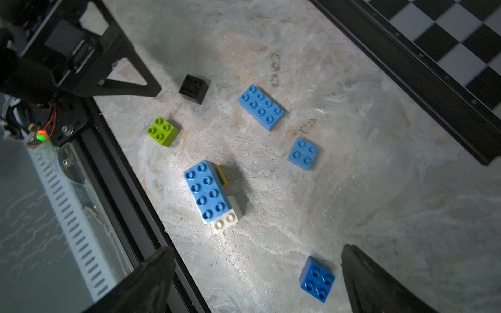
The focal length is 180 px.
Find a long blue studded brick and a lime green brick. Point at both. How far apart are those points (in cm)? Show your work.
Long blue studded brick: pixel (258, 104), depth ≈ 24.8 cm
Lime green brick: pixel (162, 132), depth ≈ 25.8 cm
Offset in the image plane ≈ 14.4 cm
Depth offset = 25.8 - 24.8 = 1.0 cm
Distance = √(offset in the image plane² + depth offset²) = √(14.4² + 1.0²) = 14.4 cm
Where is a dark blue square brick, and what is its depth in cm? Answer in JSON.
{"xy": [315, 277], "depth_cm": 21.5}
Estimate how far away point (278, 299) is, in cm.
23.3
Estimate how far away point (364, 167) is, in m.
0.24
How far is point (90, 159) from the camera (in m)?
0.29
